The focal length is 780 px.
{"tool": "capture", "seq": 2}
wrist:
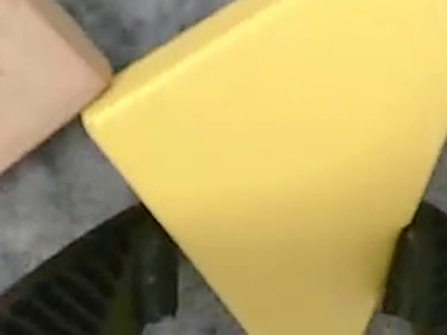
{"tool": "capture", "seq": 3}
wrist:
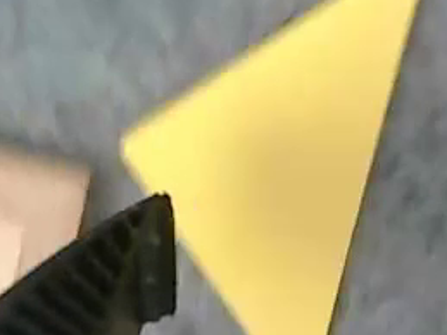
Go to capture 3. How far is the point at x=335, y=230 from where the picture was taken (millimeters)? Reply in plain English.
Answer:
Looking through the camera, the point at x=335, y=230 is about 163 millimeters away.
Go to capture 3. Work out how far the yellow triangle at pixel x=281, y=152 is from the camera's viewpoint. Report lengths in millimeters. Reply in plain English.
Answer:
The camera sees the yellow triangle at pixel x=281, y=152 at a depth of 157 millimeters.
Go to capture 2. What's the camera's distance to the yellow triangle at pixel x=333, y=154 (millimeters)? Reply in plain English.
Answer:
The distance between the lens and the yellow triangle at pixel x=333, y=154 is 113 millimeters.
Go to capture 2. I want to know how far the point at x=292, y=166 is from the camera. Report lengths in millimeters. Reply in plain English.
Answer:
The point at x=292, y=166 appears at a camera distance of 113 millimeters.
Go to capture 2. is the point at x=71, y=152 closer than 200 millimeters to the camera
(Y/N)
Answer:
Y
